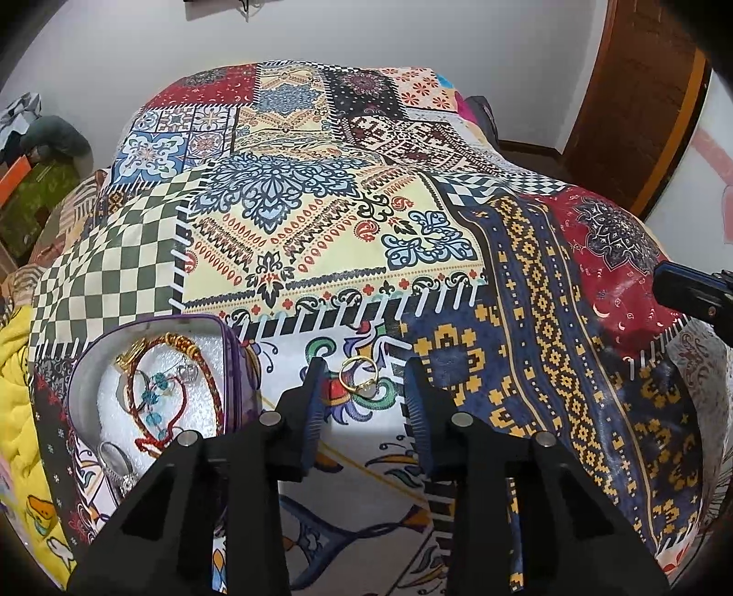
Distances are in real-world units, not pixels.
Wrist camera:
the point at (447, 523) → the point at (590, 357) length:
14 cm
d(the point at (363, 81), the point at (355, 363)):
58 cm
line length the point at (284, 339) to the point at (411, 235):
9 cm
